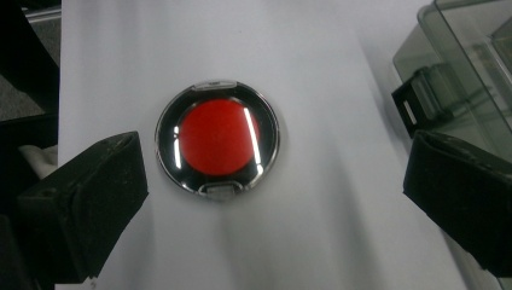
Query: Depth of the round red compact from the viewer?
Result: Roughly 12.9 cm from the viewpoint.
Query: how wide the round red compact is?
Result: 5.9 cm or so.
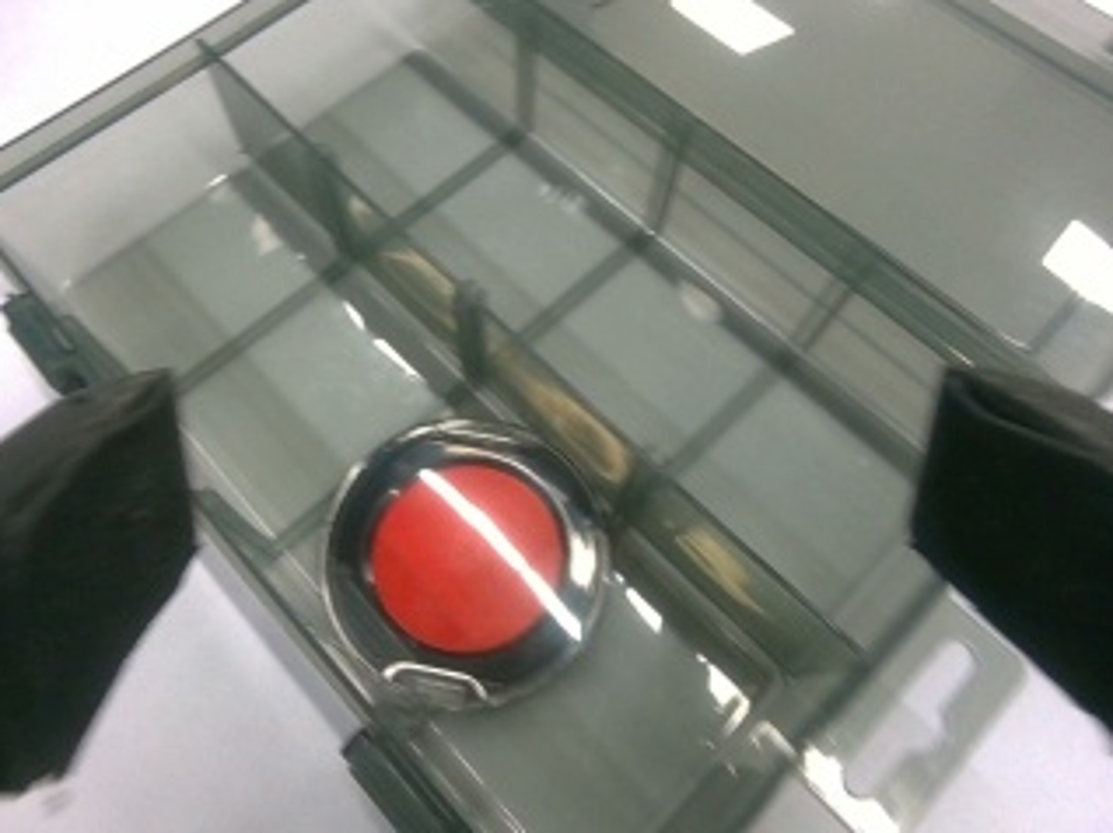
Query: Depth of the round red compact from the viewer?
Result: Roughly 16.1 cm from the viewpoint.
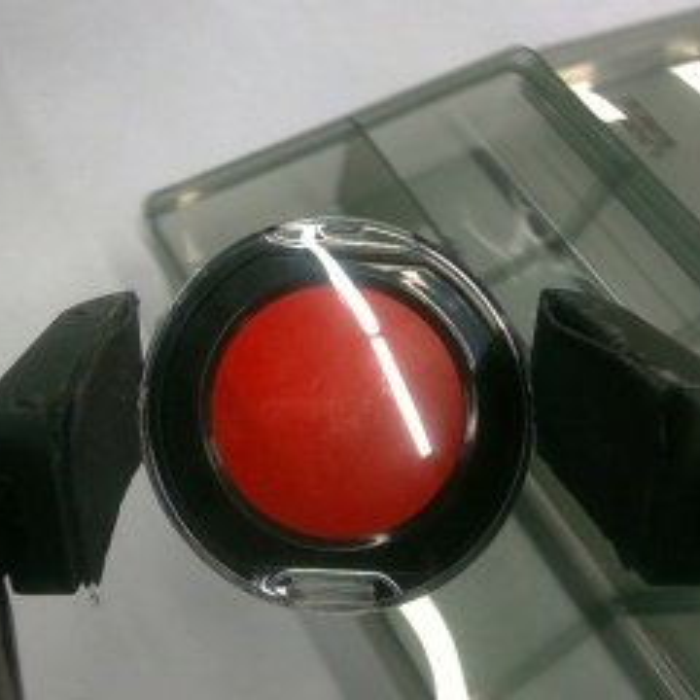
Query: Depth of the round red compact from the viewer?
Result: Roughly 8.6 cm from the viewpoint.
